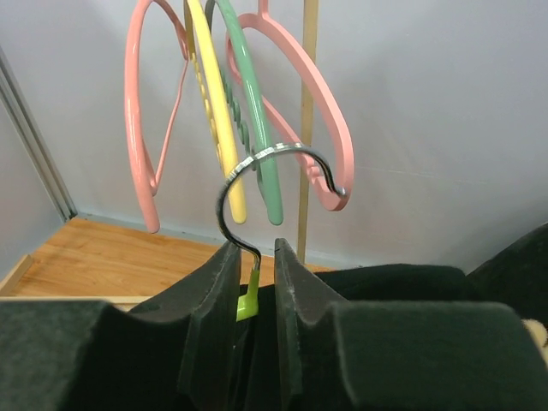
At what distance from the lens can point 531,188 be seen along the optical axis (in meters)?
0.543

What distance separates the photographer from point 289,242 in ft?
2.479

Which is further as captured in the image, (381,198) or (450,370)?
(381,198)

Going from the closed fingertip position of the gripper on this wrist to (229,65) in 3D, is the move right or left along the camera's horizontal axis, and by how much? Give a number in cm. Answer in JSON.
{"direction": "left", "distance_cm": 6.2}

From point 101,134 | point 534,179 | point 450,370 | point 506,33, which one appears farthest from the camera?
point 101,134

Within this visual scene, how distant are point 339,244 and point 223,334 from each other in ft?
2.163

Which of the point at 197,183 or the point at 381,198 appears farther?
the point at 197,183

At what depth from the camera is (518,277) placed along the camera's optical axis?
1.402 ft

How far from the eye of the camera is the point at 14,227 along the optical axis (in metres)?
0.766

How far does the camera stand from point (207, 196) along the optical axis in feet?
2.433

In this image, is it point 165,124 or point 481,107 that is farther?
point 165,124

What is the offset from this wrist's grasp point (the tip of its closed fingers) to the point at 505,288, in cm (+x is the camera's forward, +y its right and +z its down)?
(28.6, 31.5, 9.3)

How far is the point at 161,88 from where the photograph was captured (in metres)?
0.616

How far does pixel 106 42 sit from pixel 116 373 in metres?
0.692

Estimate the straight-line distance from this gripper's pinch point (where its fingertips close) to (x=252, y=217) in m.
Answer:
0.595

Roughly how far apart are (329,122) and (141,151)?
0.445 feet

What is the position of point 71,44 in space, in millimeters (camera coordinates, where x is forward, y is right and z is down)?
(611, -371, -294)

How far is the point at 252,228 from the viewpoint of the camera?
0.760 meters

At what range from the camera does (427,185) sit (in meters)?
0.589

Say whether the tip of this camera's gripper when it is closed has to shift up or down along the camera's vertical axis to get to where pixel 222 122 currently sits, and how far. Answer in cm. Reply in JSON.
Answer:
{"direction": "up", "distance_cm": 7.8}

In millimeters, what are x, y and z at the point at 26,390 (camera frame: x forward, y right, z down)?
(29, -22, 16)

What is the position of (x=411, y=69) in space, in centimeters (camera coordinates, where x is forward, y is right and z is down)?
(49.1, 20.8, -19.8)

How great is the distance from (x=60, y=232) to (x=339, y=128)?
32.80 inches

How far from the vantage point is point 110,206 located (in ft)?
2.800

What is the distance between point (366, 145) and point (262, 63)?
22.2 centimetres

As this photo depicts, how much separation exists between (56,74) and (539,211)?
3.060ft

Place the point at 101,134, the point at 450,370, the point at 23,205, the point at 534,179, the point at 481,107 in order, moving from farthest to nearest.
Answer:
1. the point at 23,205
2. the point at 101,134
3. the point at 534,179
4. the point at 481,107
5. the point at 450,370
